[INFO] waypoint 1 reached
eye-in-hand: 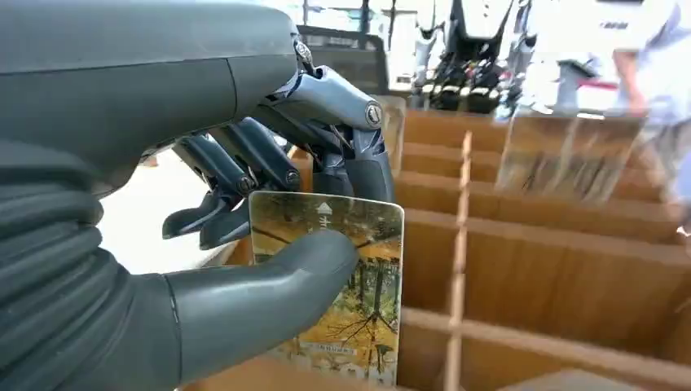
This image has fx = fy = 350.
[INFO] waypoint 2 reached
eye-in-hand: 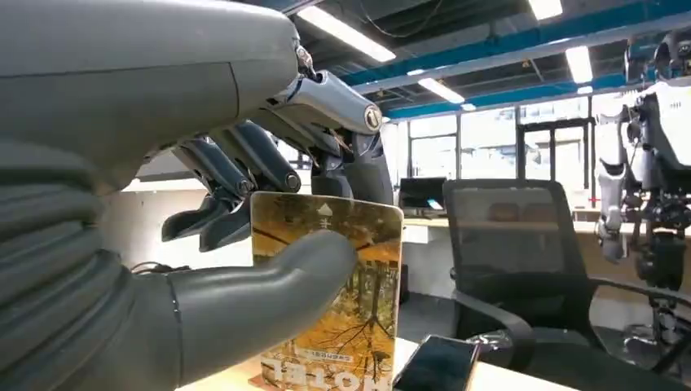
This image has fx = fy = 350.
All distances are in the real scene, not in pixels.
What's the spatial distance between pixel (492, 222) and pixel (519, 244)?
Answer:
Approx. 9.8 centimetres.
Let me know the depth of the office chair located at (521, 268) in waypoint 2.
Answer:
Approx. 99.1 centimetres.
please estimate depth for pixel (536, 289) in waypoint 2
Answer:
Approx. 98.2 centimetres.
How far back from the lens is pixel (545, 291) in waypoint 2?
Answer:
Approx. 98.6 centimetres.
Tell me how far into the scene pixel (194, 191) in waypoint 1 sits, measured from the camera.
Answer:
Approx. 41.7 centimetres.
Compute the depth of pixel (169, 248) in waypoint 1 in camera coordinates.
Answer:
Approx. 26.3 centimetres.
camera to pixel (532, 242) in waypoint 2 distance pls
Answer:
Approx. 101.9 centimetres.
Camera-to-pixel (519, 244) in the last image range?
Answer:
Approx. 101.4 centimetres.
